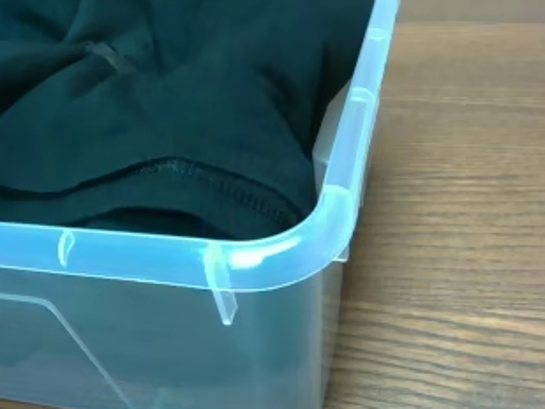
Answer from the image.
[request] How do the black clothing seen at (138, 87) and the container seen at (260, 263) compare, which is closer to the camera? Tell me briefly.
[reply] The container is closest.
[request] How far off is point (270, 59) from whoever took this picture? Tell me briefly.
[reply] I'd estimate 21.0 cm.
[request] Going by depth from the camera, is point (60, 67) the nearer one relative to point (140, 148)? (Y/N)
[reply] N.
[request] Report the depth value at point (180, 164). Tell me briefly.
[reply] 17.0 cm or so.
